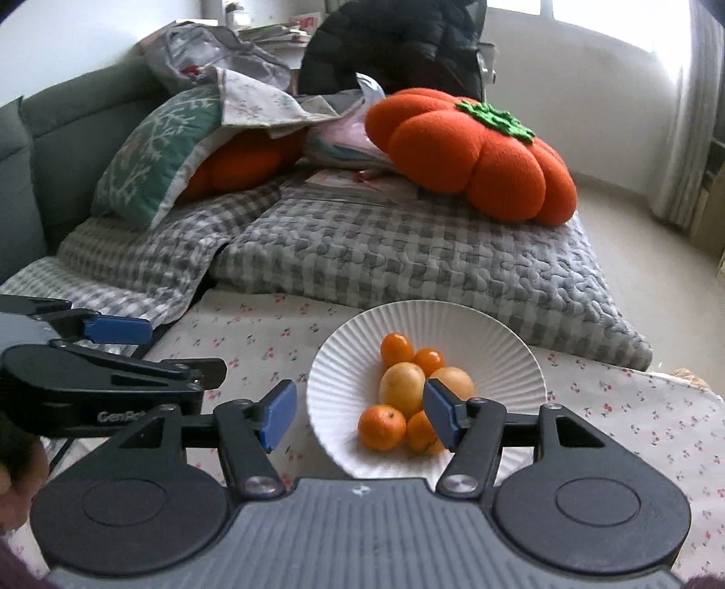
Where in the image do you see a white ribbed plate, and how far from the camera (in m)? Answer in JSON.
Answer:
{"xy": [499, 335], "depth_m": 0.322}

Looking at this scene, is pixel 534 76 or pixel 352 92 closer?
pixel 352 92

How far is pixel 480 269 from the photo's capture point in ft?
1.229

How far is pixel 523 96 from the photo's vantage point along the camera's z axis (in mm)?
1642

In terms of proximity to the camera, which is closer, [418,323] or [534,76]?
[418,323]

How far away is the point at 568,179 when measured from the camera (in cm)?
41.8

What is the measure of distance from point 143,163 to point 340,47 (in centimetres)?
84.2

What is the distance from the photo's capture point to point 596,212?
1.527m

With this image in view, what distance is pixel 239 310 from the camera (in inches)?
16.94

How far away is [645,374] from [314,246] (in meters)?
0.460

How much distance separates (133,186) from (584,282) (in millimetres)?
677

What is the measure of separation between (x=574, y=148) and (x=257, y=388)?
7.628 ft

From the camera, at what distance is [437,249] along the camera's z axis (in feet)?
1.305

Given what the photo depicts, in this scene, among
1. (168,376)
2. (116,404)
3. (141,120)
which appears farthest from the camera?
(141,120)

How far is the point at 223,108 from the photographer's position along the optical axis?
0.472 m

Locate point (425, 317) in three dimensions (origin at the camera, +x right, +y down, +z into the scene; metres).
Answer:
(0.070, 0.010, 0.354)

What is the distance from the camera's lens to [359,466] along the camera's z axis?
0.231 meters

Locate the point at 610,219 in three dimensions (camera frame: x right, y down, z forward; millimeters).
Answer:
(1415, -498, 1471)
